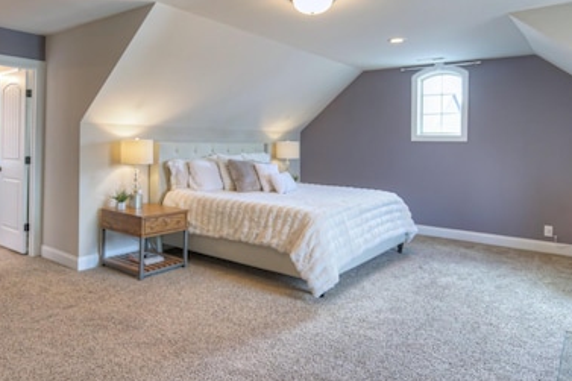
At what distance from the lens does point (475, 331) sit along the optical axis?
321 cm

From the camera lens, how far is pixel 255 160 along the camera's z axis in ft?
19.0

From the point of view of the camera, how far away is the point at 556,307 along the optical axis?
3707 millimetres

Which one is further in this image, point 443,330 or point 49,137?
point 49,137

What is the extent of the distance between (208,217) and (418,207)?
3.15 m

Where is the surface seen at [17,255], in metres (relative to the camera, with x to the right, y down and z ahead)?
(-2.88, 0.68, 4.58)

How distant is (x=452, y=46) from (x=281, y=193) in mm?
2491

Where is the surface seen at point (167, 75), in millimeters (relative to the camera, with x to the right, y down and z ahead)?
(-1186, -1156, 4175)

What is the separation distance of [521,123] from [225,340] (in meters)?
4.43

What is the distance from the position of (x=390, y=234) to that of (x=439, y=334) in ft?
5.45

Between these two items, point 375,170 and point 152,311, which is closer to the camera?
point 152,311

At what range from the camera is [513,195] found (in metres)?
5.53

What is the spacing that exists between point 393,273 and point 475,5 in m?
2.51

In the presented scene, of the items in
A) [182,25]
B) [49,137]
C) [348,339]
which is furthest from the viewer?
[49,137]

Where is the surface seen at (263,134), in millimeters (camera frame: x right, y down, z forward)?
(-360, -867, 6513)

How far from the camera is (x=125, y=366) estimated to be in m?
2.51

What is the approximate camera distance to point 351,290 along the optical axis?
3925 mm

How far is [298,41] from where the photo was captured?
4655 mm

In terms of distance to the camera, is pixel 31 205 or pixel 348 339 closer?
pixel 348 339

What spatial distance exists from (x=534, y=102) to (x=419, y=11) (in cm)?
252

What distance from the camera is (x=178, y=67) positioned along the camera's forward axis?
4152mm

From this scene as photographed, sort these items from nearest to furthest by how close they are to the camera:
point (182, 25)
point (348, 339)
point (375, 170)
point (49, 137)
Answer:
1. point (348, 339)
2. point (182, 25)
3. point (49, 137)
4. point (375, 170)

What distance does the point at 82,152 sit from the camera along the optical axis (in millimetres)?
4082
